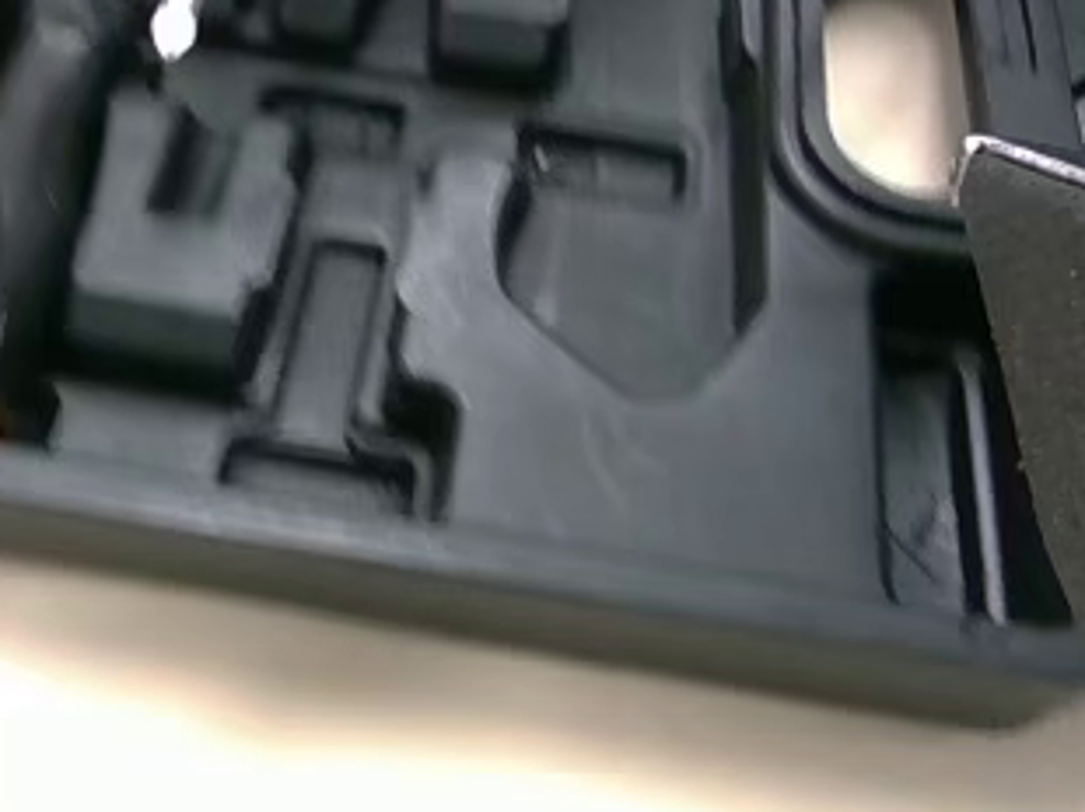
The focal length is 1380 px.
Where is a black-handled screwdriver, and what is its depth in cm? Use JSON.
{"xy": [85, 26], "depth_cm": 22.6}
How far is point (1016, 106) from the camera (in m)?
0.22
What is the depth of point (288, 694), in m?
0.18
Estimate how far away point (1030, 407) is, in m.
0.09
